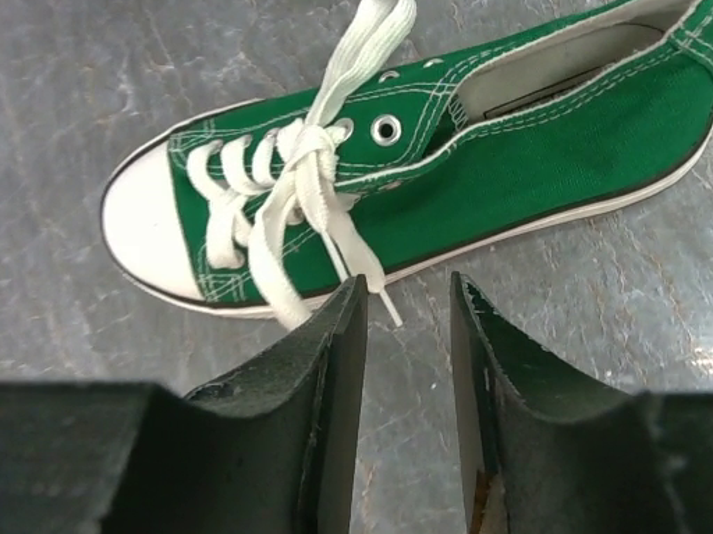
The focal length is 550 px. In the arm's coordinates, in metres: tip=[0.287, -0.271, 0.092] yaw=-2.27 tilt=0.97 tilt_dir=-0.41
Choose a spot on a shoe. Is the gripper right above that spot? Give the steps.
Shoe: pixel (380, 173)
Where the gripper would land: (486, 270)
Gap right in the image: about -0.013 m
Gap up in the image: about 0.034 m
Image right, in the arm's axes = (cos(yaw), sin(yaw)) = (cos(-2.27), sin(-2.27)) = (-0.644, -0.765)
Image up, in the arm's axes = (-sin(yaw), cos(yaw)) = (0.765, -0.644)
Move = gap right * image right + gap up * image up = -0.013 * (-0.644, -0.765) + 0.034 * (0.765, -0.644) = (0.034, -0.012) m
New position = tip + move = (0.287, -0.271) + (0.034, -0.012) = (0.321, -0.283) m
Length of the move = sqrt(0.034^2 + (-0.012)^2) = 0.036 m
Lined up (within 0.02 m)? 0.036 >= 0.02, so no
